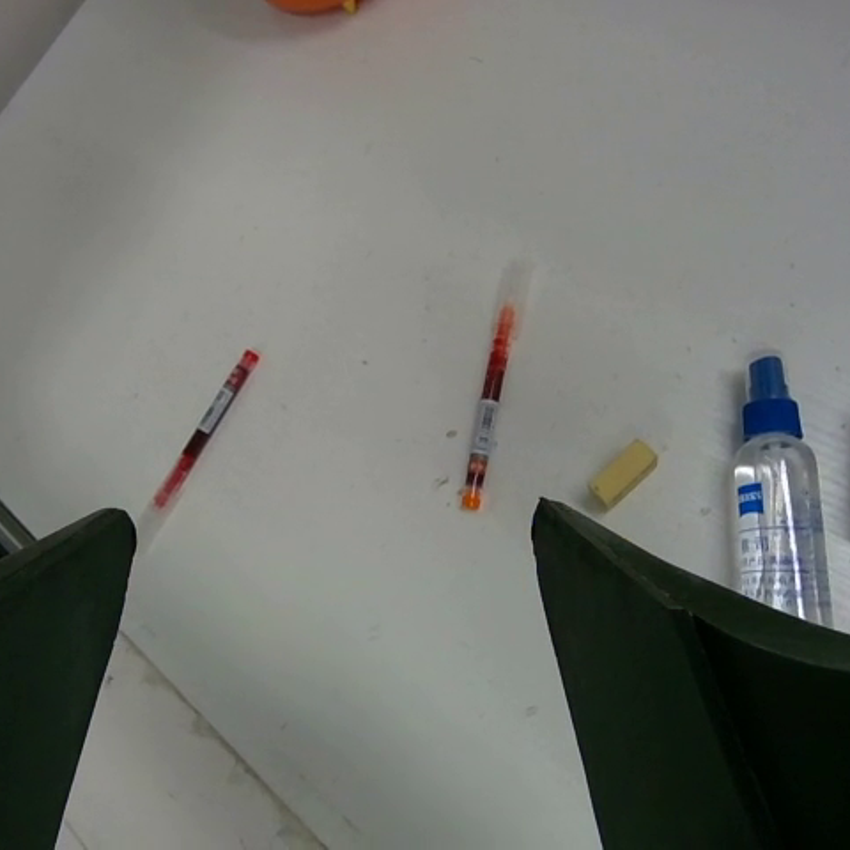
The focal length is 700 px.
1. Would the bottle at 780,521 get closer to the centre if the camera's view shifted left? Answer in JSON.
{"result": "no"}
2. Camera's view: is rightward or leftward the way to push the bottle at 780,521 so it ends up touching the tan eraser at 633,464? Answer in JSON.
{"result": "leftward"}
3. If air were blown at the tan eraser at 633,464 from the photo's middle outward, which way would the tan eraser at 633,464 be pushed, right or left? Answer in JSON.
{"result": "right"}
